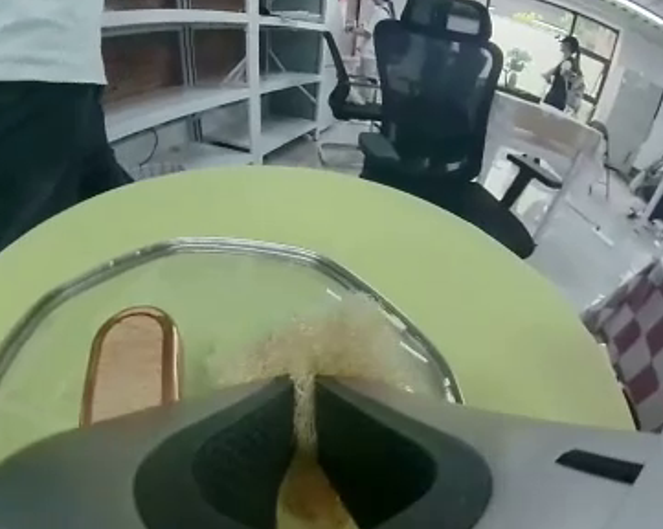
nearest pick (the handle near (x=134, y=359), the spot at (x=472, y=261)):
the handle near (x=134, y=359)
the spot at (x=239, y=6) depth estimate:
1644mm
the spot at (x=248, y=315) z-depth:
187mm
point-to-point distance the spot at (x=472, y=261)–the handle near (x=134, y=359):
276mm
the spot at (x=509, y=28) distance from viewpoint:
3466mm
